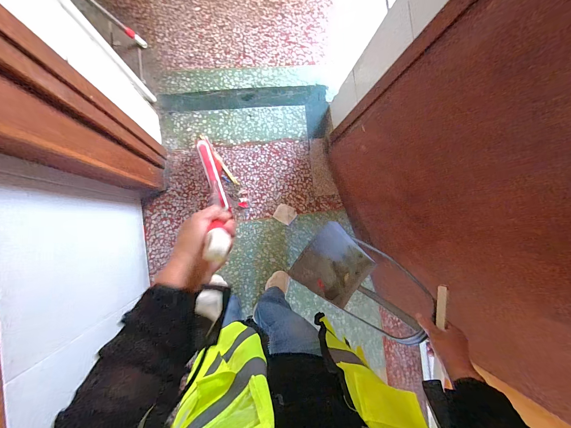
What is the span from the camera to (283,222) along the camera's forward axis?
1138mm

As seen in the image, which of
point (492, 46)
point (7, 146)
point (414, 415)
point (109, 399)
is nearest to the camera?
point (109, 399)

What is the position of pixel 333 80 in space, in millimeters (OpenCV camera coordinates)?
(229, -639, 1163)

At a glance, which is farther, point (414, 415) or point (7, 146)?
point (7, 146)

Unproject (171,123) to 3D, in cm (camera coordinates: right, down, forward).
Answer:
(-50.8, -40.0, 107.7)

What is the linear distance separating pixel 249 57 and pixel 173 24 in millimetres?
352

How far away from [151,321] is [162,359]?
41mm

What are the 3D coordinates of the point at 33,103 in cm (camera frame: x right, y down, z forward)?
(-48.6, -21.4, 46.7)

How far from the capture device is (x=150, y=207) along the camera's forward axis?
1.05m

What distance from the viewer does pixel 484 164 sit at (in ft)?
1.50

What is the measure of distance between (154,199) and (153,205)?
0.080ft

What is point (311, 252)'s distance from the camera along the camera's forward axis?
3.423ft

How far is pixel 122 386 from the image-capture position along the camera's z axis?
0.22 m

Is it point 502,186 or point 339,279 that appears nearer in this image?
point 502,186

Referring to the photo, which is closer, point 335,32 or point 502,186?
point 502,186

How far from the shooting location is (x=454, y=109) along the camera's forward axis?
1.645 ft

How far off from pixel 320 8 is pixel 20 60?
121.8 centimetres

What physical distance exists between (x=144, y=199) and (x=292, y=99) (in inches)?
31.83

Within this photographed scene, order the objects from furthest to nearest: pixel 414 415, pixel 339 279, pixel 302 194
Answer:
pixel 302 194 > pixel 339 279 > pixel 414 415

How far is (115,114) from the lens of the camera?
678 millimetres

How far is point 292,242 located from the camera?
1.15 meters

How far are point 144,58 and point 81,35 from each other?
52.7 cm

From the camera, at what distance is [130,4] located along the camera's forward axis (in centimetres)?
105.5
